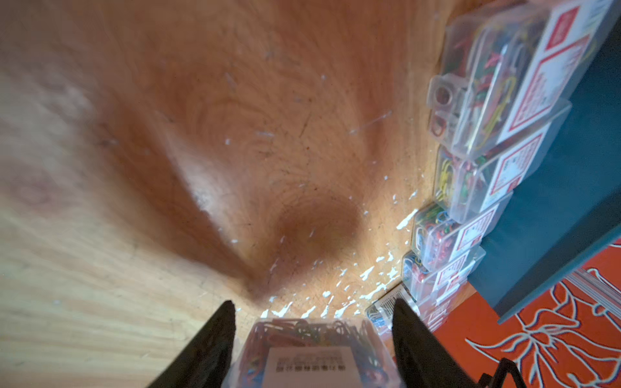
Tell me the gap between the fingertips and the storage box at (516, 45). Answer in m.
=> 0.117 meters.
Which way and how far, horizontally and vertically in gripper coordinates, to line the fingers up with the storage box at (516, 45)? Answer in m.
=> Right by 0.066 meters, up by 0.095 meters.
